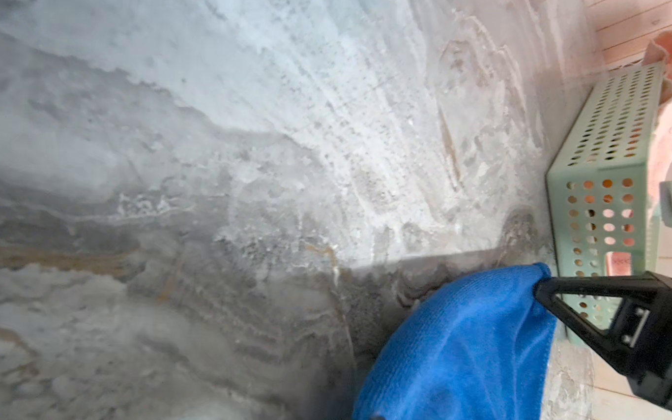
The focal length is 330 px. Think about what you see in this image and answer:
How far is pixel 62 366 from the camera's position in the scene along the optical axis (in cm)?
8.1

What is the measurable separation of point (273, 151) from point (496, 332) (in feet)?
0.674

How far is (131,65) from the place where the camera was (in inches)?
3.75

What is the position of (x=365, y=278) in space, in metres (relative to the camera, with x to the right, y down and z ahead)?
(0.014, 0.030, 0.149)

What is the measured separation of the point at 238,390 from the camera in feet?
0.353

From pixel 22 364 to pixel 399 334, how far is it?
4.59 inches

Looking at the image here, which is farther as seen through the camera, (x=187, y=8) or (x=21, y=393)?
(x=187, y=8)

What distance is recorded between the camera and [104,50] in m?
0.092

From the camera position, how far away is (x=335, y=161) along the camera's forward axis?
0.140 m

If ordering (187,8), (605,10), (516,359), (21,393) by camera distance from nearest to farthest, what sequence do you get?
(21,393)
(187,8)
(516,359)
(605,10)

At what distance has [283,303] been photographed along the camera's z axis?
121 millimetres

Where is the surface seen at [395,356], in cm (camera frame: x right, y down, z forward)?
(2.4, 5.6, 12.6)

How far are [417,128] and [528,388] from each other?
24.3cm

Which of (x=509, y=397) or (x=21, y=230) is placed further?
(x=509, y=397)

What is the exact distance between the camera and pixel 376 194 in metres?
0.157

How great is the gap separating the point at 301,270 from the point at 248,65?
0.223ft

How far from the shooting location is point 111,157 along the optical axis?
0.091 m

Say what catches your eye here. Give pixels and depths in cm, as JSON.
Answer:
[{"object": "pale green perforated tray", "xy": [611, 149], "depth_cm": 30.9}]
